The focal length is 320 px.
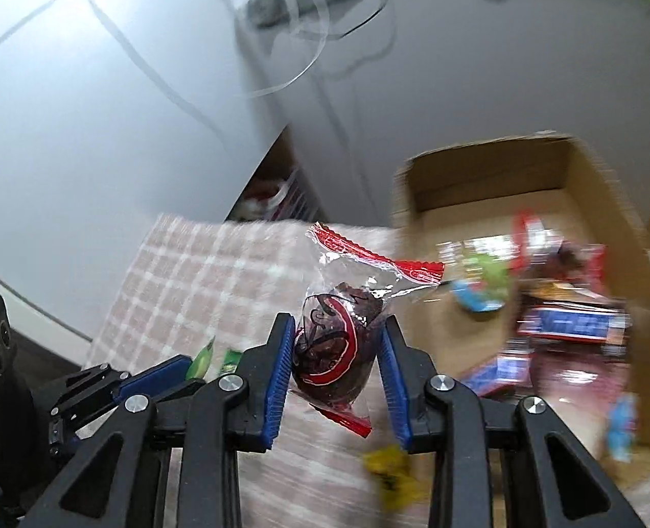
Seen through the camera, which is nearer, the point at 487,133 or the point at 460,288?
the point at 460,288

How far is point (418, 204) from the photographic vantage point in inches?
10.28

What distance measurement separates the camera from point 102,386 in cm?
16.3

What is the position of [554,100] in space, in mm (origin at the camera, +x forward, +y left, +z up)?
(387, -405, 281)

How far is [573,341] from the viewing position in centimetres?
12.6

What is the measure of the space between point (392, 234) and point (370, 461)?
0.186 m

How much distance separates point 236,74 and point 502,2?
0.499 m

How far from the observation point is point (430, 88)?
0.486 metres

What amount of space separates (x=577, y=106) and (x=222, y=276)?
62.8 cm

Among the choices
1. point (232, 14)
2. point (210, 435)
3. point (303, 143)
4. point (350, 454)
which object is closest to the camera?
point (210, 435)

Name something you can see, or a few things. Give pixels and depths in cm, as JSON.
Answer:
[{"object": "red-edged dark sweet", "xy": [335, 340], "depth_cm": 11.2}, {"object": "cardboard box", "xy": [601, 207], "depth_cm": 16.8}]

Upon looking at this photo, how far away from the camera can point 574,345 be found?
126 millimetres

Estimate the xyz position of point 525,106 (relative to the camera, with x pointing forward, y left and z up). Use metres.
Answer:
(0.430, -0.360, 0.277)

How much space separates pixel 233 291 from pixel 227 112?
1.296 ft

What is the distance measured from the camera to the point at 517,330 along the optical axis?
0.152 meters

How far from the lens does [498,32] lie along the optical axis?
1.114 ft

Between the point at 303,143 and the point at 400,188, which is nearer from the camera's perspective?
the point at 400,188

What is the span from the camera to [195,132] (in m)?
0.470
